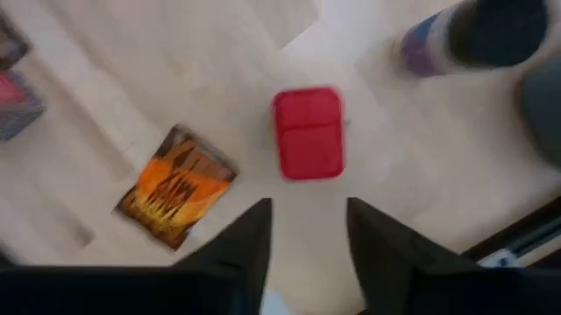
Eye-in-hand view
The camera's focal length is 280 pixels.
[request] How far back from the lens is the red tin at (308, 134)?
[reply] Roughly 19.6 centimeters.
